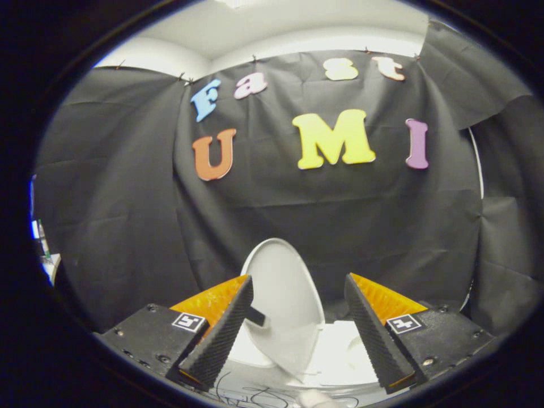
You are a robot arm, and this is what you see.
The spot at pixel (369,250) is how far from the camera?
86.0 centimetres
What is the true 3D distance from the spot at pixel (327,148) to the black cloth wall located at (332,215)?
40.0 centimetres
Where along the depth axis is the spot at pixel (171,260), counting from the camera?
108.9 centimetres
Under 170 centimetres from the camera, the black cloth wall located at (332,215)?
yes
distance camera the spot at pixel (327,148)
85.1 centimetres
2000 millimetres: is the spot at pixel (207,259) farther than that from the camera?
no
